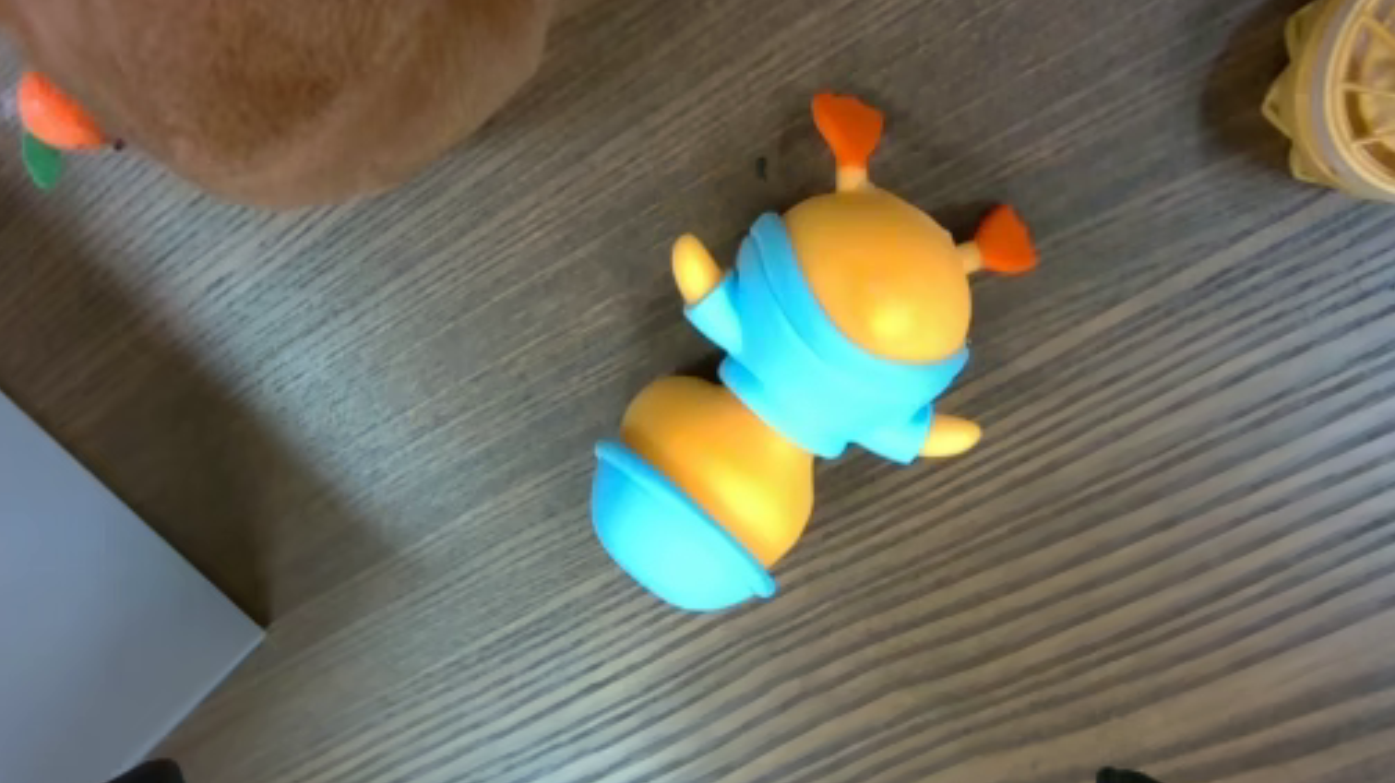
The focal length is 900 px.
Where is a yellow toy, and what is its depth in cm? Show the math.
Position in the image: (834, 314)
Edges: (618, 559), (936, 228)
Span in pixels = √((936 − 618)² + (559 − 228)²) = 459 px
Real span ≈ 9.8 cm
Distance = focal length × real span / span in pixels = 900 × 9.8 / 459 = 19.2 cm
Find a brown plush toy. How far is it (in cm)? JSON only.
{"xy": [294, 89], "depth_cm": 14.4}
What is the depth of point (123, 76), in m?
0.15
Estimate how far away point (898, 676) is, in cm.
25.2
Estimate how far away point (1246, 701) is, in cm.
24.0
